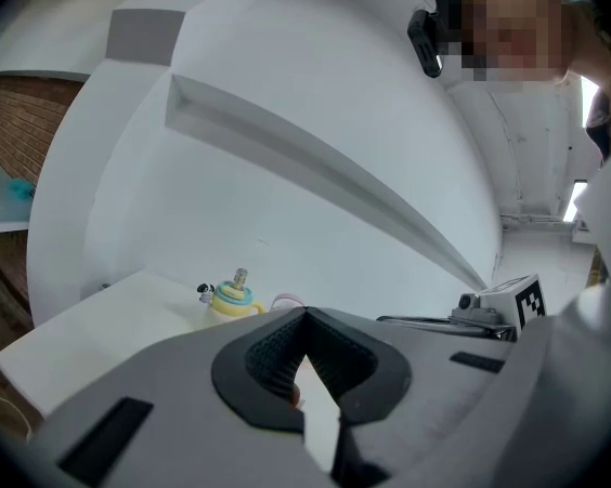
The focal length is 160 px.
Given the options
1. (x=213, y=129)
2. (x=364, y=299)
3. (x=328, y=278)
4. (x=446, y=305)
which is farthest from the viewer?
(x=446, y=305)

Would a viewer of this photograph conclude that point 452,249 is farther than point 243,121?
Yes

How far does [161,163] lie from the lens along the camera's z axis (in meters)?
0.460

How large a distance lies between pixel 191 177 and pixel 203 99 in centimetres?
31.8

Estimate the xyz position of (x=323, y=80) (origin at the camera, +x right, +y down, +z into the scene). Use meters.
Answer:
(0.074, -0.659, 0.476)

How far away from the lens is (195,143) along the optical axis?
494 mm

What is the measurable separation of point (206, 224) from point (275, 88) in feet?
1.847

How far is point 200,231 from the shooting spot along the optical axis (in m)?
0.559

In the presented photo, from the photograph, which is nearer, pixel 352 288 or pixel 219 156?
pixel 219 156

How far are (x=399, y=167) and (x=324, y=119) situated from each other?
1.384 ft

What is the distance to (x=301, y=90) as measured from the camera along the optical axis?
0.455 metres

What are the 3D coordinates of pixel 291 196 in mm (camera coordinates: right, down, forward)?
(-57, -201, 667)

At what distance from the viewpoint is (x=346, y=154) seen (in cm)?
55.5

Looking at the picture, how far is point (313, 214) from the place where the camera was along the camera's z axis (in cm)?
71.5

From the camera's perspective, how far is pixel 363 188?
78.3cm

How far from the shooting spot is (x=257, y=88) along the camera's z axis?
400 mm

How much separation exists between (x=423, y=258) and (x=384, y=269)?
0.448 meters
